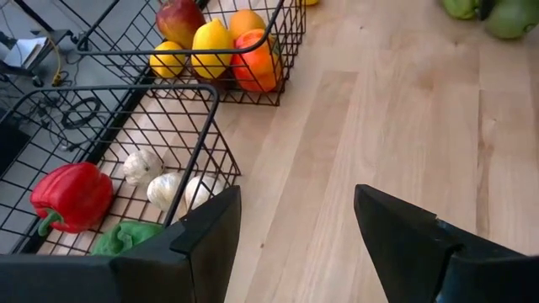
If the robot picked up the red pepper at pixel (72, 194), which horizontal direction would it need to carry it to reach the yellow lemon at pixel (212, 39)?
Right.
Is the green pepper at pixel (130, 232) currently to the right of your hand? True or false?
False.
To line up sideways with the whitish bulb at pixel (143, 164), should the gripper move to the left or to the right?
Left.
